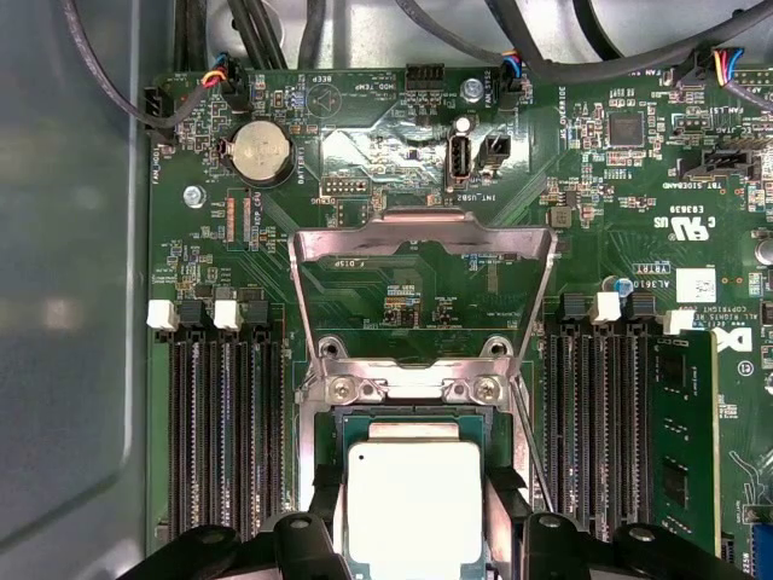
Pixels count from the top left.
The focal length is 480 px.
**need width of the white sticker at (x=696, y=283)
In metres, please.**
0.013 meters

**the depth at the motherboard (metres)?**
0.160 meters

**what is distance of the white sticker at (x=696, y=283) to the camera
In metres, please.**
0.158 meters

